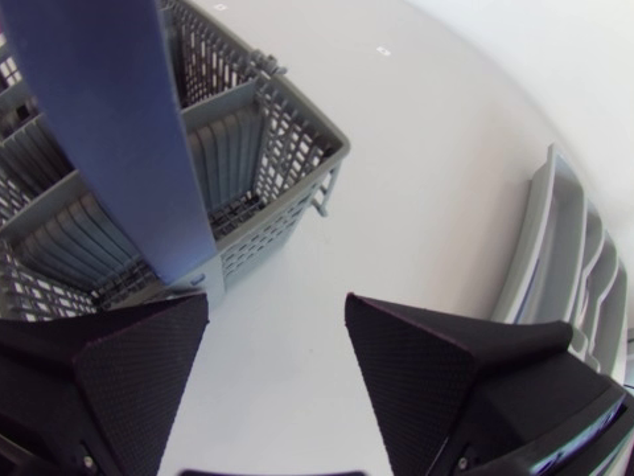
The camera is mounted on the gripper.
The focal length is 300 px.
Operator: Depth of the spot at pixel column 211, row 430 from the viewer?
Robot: It's about 0.161 m away.
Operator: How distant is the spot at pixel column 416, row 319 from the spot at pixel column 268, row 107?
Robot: They're about 0.113 m apart.
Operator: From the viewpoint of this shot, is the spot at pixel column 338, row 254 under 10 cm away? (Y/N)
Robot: N
